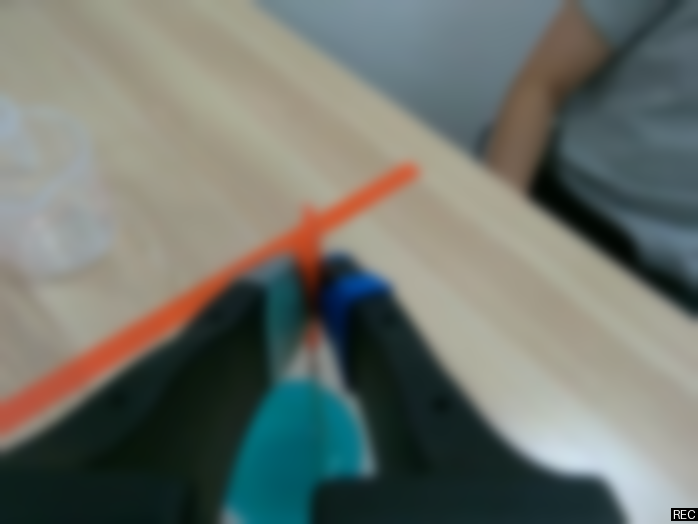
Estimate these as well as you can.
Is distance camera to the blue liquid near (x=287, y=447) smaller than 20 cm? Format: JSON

{"value": false}

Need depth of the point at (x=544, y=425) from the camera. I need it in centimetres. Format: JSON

{"value_cm": 29.9}

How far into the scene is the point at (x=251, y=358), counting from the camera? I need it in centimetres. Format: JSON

{"value_cm": 9.5}

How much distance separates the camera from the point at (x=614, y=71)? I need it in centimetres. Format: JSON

{"value_cm": 57.8}

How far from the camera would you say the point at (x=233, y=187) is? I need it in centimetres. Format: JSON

{"value_cm": 39.0}

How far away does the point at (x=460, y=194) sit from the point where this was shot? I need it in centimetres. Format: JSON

{"value_cm": 42.5}

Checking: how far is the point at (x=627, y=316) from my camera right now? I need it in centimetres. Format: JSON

{"value_cm": 36.4}

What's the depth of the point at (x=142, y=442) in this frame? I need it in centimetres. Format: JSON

{"value_cm": 6.0}

